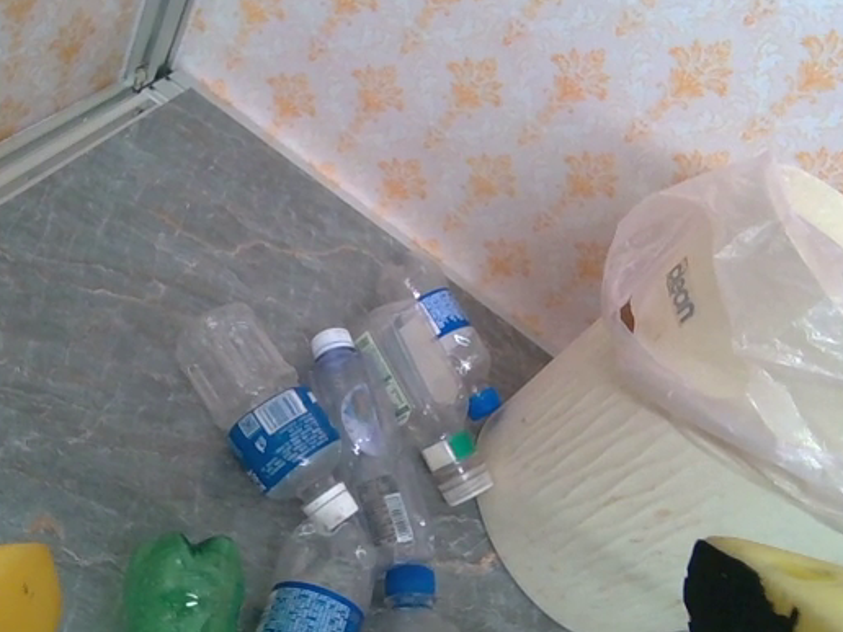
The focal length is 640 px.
Looking at the wrist camera feed, what's the up/down separation between the blue cap @ 409,578 and the gripper's pointing line?

Down by 24.4 cm

How much do the fingers need to go left or right to get in line with the blue cap @ 409,578?

Right by 2.7 cm

For the blue-labelled bottle @ 286,441, what's the left/right correction for the gripper?

Left by 5.0 cm

Tell me the distance between the camera and the blue cap @ 409,578.

About 40.7 cm

Please say whether the green bottle @ 183,588 lies to the right of the robot's hand. Return a boolean.

False

Along the approach direction, how far must the gripper still advance to reach the green bottle @ 183,588?

About 16.2 cm

